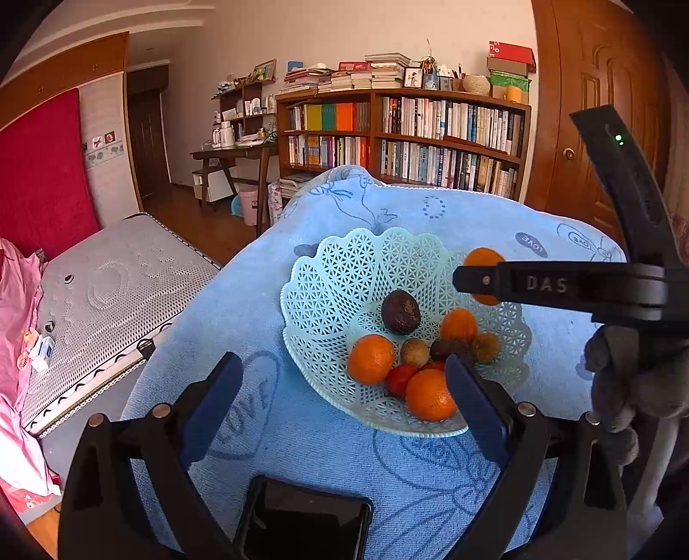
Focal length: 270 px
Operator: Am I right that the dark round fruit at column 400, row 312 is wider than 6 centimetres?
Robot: No
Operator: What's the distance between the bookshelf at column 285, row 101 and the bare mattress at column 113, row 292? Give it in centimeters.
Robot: 163.0 centimetres
